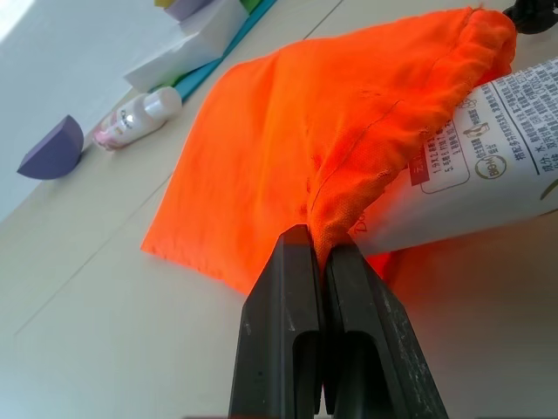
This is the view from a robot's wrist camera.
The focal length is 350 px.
i need the depth for the spot at (475,81)
No need to be exact. Tell me briefly. The spot at (475,81) has a depth from the camera of 4 inches.
i need the depth for the spot at (534,253)
No need to be exact. Tell me briefly. The spot at (534,253) has a depth from the camera of 4 inches.
i need the depth for the spot at (532,120)
No need to be exact. Tell me briefly. The spot at (532,120) has a depth from the camera of 3 inches.
i need the depth for the spot at (216,223)
No need to be exact. Tell me briefly. The spot at (216,223) has a depth from the camera of 7 inches.
i need the depth for the spot at (323,265)
No need to be exact. Tell me briefly. The spot at (323,265) has a depth from the camera of 3 inches.
i need the depth for the spot at (416,360)
No need to be exact. Tell me briefly. The spot at (416,360) has a depth from the camera of 2 inches.
